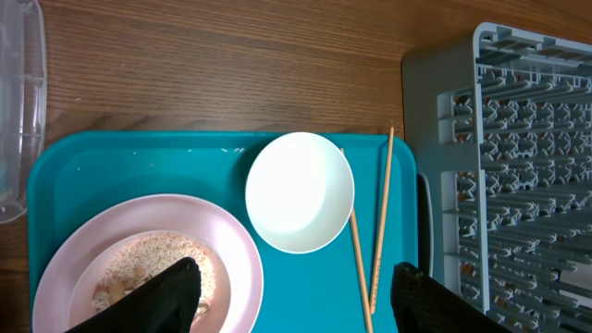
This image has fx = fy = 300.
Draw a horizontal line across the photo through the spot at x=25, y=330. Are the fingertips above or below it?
above
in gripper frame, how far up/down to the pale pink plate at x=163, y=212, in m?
down: 0.085 meters
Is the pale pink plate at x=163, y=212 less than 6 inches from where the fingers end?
nope
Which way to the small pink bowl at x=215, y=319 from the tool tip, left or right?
left
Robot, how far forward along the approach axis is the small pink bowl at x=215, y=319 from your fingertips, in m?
0.114 meters
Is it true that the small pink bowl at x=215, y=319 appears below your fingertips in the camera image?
yep
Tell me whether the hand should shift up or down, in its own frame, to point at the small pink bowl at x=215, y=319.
down
